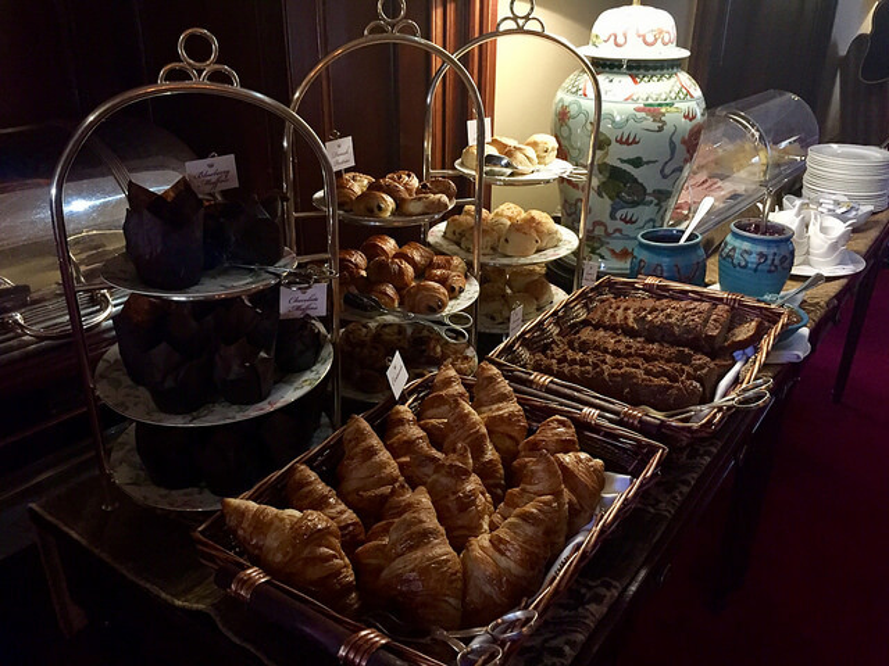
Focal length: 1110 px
<question>I want to know how far the silver tiered stand @ (163, 90) is from the camera.</question>
<answer>Roughly 110.9 cm</answer>
<question>I want to know how far the croissant @ (422, 569) is from the camera.</question>
<answer>Roughly 102.5 cm</answer>
<question>The bread basket @ (627, 412) and the point at (532, 537): which one is nearer to the camera?</question>
<answer>The point at (532, 537)</answer>
<question>Of the two, the point at (266, 168) and the round serving tray @ (207, 412), which one is farther back?</question>
<answer>The point at (266, 168)</answer>
